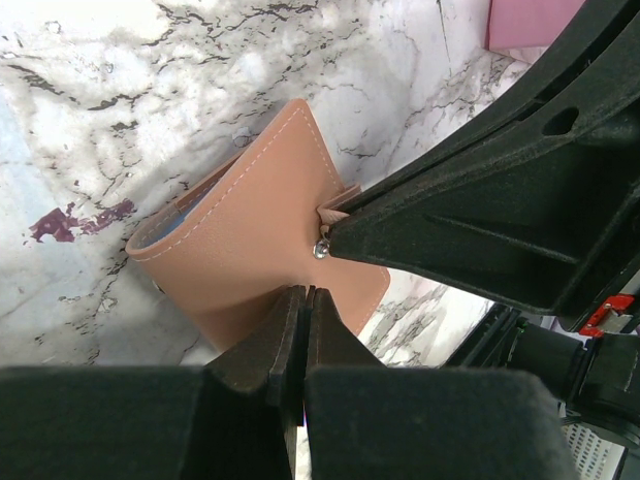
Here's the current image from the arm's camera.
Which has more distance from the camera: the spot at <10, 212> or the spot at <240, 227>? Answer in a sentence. In terms of distance to the camera, between the spot at <240, 227> and the spot at <10, 212> the larger belongs to the spot at <240, 227>.
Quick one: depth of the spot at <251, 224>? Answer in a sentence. From the viewpoint of this photo, the spot at <251, 224> is 127 millimeters away.
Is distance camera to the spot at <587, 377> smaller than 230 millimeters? No.
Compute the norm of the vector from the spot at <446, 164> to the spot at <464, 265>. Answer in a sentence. A straight line from the spot at <446, 164> to the spot at <464, 265> would be 39 millimeters long.
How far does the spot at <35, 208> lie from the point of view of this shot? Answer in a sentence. The camera sees the spot at <35, 208> at a depth of 99 millimeters.
